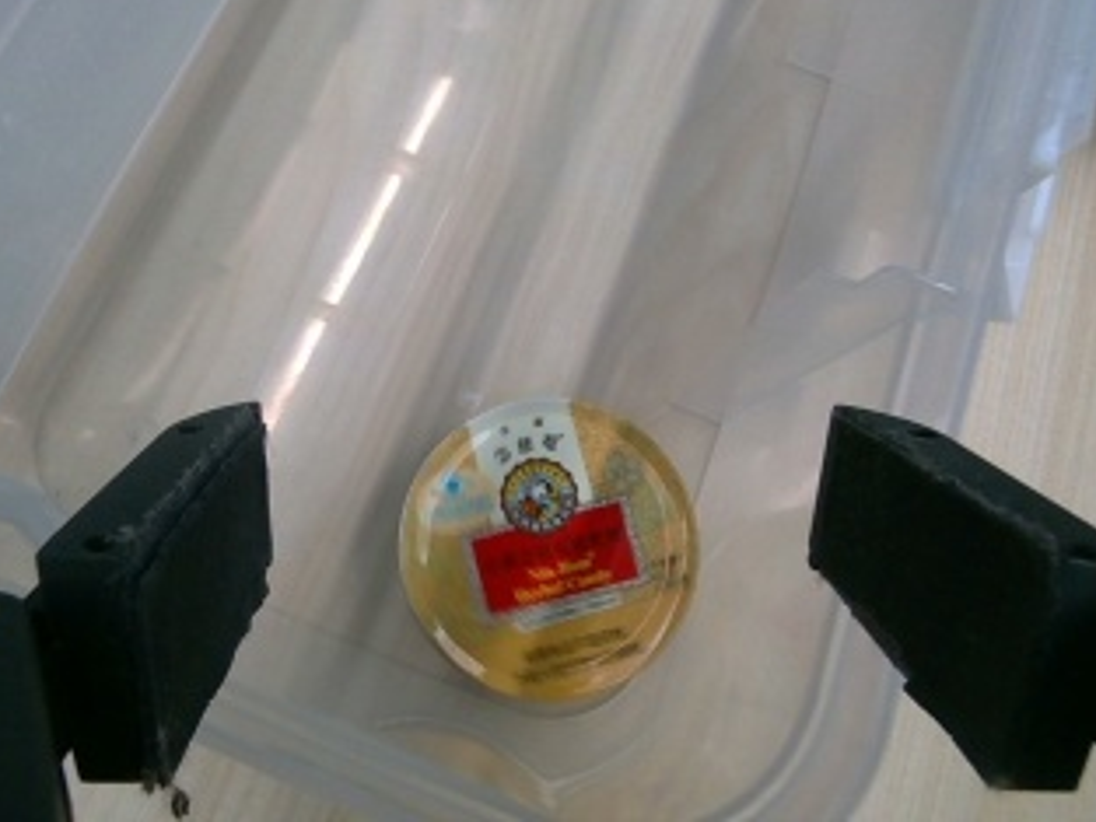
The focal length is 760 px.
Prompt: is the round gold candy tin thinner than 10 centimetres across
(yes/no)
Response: Yes.

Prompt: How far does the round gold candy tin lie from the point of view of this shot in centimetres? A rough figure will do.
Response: 18 centimetres.

